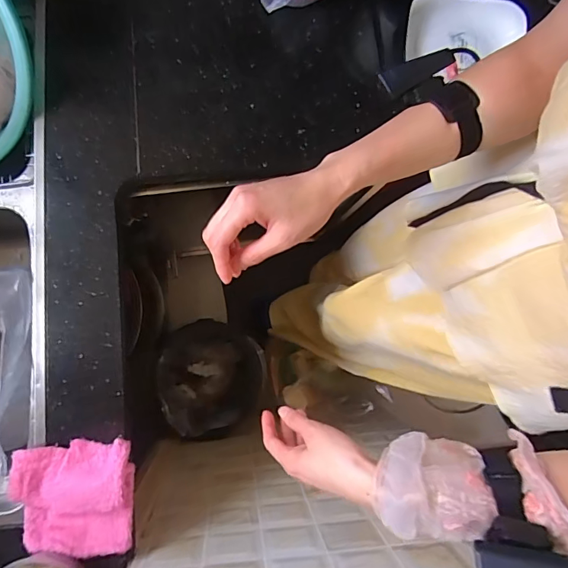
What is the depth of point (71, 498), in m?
0.519
